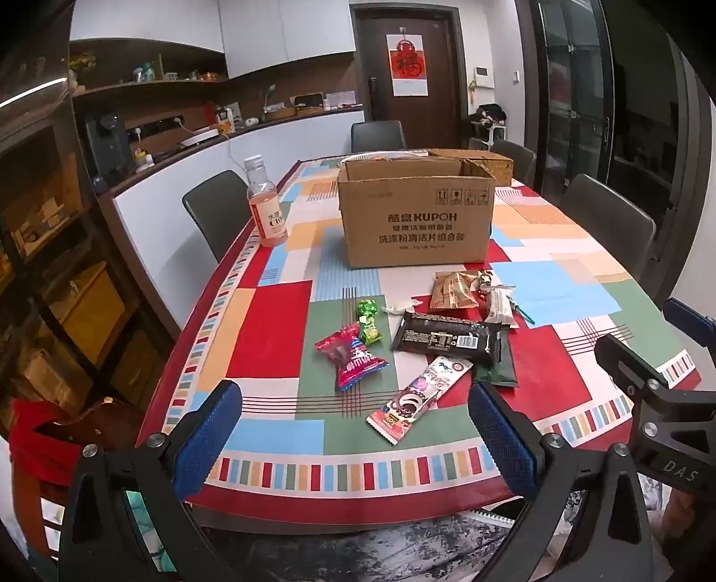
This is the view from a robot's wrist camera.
Input: I'd like the distance from the camera to pixel x=343, y=541.
Output: about 17.0cm
Input: In three-dimensional space, how far apart are pixel x=313, y=436 and pixel x=403, y=274?
Output: about 28.1cm
Input: How far away from the viewer does pixel x=403, y=274 sit?
Output: about 43.1cm
